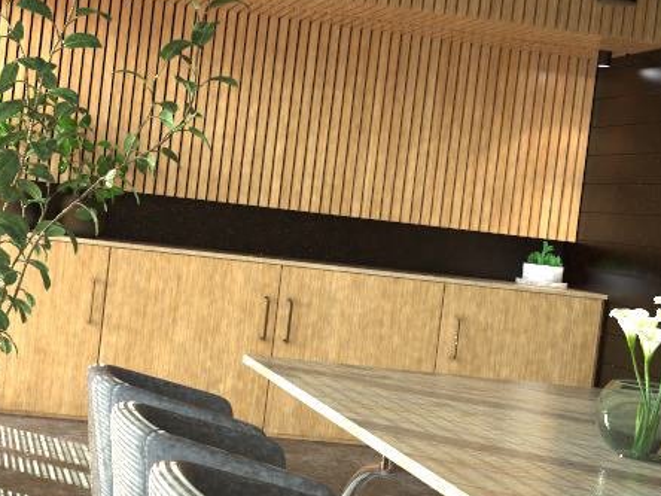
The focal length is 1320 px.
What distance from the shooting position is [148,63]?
32.0 ft

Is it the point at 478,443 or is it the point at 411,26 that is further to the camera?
the point at 411,26

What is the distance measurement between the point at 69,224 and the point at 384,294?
2.33 meters

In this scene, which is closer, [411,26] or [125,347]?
[125,347]

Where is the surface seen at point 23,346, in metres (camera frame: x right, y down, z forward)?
(-2.12, 0.68, 8.98)

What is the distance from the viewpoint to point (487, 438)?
14.6ft

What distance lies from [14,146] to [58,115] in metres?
2.09

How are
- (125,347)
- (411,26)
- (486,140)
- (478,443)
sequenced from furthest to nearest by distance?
(486,140)
(411,26)
(125,347)
(478,443)

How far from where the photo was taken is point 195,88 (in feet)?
23.3

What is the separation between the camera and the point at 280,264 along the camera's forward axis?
30.9ft

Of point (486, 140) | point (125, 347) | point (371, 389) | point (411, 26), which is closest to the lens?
point (371, 389)

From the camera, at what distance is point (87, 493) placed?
691 cm

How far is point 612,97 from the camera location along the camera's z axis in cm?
1040

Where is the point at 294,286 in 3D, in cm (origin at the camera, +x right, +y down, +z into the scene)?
(-26, 28, 947)

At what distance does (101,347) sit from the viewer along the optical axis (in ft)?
29.9

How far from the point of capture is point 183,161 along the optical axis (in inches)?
387

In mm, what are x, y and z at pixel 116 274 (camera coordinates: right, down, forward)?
(-1488, 188, 9128)

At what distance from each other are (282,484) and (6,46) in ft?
21.8

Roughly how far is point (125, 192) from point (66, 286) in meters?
1.15

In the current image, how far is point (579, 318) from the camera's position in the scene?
10.1 meters

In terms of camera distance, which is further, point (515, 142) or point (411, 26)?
point (515, 142)

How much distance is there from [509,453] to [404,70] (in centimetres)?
637

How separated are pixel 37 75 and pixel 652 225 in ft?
15.5
